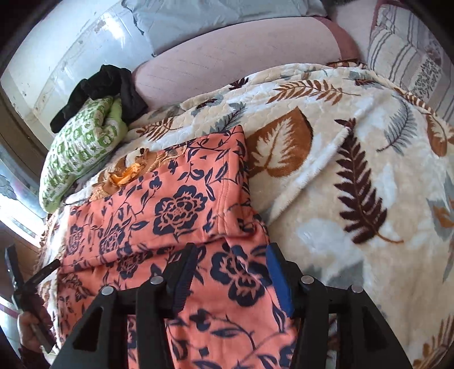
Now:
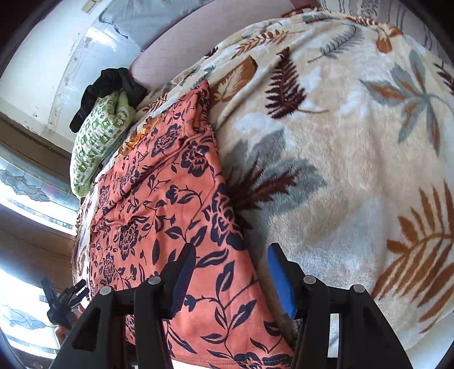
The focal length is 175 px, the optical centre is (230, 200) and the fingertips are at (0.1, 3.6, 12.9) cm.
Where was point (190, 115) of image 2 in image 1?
[232, 197]
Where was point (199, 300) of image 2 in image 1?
out of view
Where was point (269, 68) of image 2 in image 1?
[337, 146]
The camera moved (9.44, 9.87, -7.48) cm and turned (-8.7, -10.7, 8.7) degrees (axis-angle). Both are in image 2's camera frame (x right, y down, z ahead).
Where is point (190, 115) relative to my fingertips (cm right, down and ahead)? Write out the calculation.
Match in image 1: (232, 197)
Lens distortion: large, but it mostly cancels out here
Without the rotation = (232, 197) rotated by (8.7, 10.7, -8.7) degrees = (263, 167)
Shift in x = 263 - 190 = 73 px
Pixels from centre = 263 - 230 = 33 px
Depth = (focal length × move right - pixels from centre × move ahead) / shift = (175 × 9.44 - 33 × (-7.48)) / 73 = (1652 - (-246.84)) / 73 = 1898.84 / 73 = 26.0 cm
Right of the camera ≈ -6.6 cm
Down from the camera ≈ -14.0 cm
From the fingertips = (right, down, depth) - fingertips = (-6.6, -14.0, 26.0) - (0.1, 3.6, 12.9) = (-6.7, -17.6, 13.1) cm
Between the fingers? no
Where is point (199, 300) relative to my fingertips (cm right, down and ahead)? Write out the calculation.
Match in image 1: out of view, so can't triangulate
Depth ≈ 14.4 cm
Right of the camera ≈ -2.9 cm
Down from the camera ≈ 9.5 cm
From the fingertips = (right, down, depth) - fingertips = (-2.9, 9.5, 14.4) - (0.1, 3.6, 12.9) = (-3.0, 5.9, 1.5) cm
Between the fingers? no
